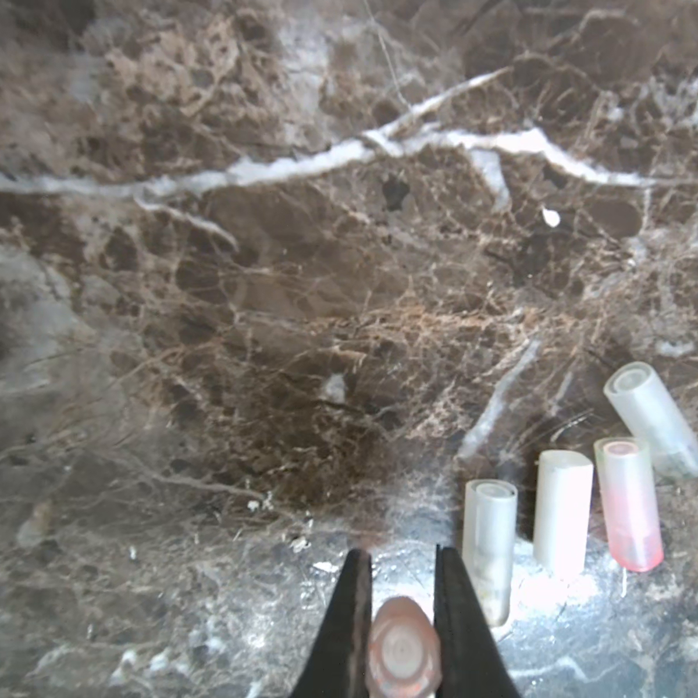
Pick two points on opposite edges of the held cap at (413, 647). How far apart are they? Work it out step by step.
Real size ≈ 1.2 cm
Endpoints: (369, 647), (440, 647)
Size in pixels = 440 - 369 = 71 px
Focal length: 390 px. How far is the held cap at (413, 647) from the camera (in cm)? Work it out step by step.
Depth = focal length × real size / size in pixels = 390 × 1.2 / 71 = 6.6 cm
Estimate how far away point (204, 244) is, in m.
0.104
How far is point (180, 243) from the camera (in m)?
0.103
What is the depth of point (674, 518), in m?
0.139
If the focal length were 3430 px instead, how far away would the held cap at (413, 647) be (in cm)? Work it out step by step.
Depth = focal length × real size / size in pixels = 3430 × 1.2 / 71 = 58.0 cm
